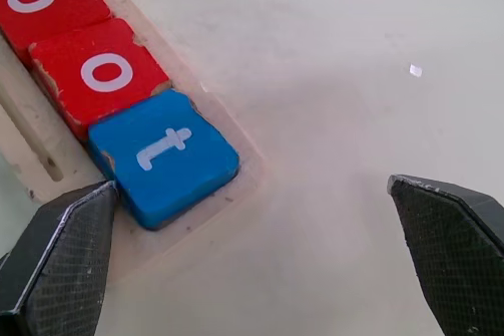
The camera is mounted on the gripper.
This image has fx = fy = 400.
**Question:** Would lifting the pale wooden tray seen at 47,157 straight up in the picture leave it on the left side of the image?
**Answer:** yes

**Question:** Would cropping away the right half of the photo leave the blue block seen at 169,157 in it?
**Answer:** yes

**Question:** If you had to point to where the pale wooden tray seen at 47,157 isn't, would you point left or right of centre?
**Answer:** right

